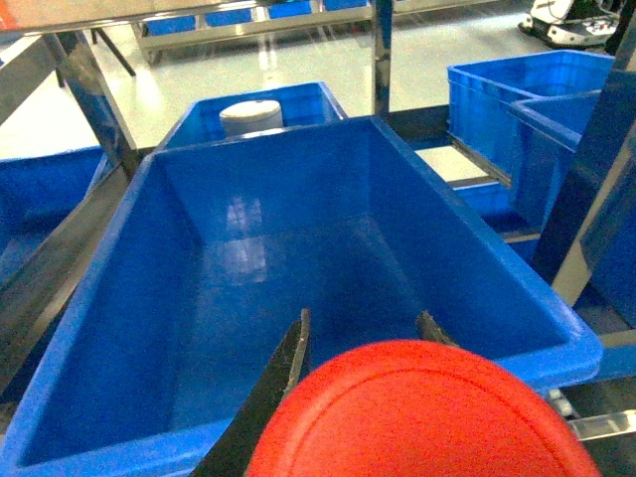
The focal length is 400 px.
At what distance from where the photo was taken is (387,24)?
0.854 meters

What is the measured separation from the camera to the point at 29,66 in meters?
0.693

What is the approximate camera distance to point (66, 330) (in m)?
0.292

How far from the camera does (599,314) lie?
0.473 metres

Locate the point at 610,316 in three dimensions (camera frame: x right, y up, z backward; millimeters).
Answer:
(326, -77, -469)

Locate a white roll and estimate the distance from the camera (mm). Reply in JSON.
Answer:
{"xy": [250, 113], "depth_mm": 881}

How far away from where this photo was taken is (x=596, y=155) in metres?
0.295

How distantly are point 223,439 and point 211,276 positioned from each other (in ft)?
1.828

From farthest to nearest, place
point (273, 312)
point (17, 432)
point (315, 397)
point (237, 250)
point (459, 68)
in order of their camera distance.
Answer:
1. point (459, 68)
2. point (237, 250)
3. point (273, 312)
4. point (17, 432)
5. point (315, 397)

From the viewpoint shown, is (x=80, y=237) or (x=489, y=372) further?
(x=80, y=237)

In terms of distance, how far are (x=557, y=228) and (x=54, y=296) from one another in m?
0.715

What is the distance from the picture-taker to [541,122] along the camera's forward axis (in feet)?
1.765

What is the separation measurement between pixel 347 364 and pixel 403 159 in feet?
1.445

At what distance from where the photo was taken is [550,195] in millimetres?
561

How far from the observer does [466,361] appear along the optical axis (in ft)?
0.215

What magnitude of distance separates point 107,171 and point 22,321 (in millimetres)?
536

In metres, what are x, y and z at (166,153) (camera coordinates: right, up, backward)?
(-0.237, 0.141, -0.589)

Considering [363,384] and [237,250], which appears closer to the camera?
[363,384]
